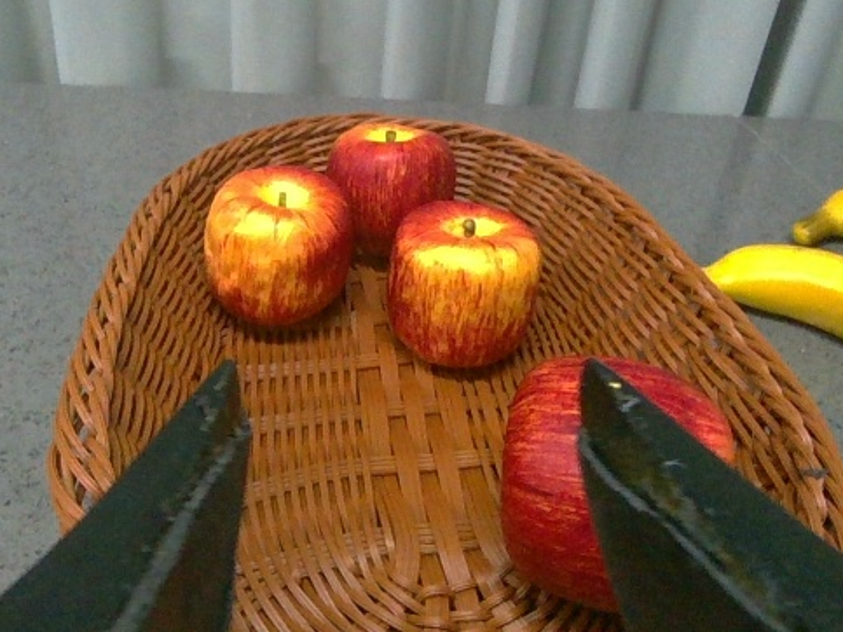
side offset from the jaws to the banana @ (836, 292): 24.3 centimetres to the right.
the red-and-yellow apple @ (391, 168) or the apple basket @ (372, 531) nearest fingertips: The apple basket.
approach-axis distance from fingertips to the banana @ (836, 292): 20.4 centimetres.
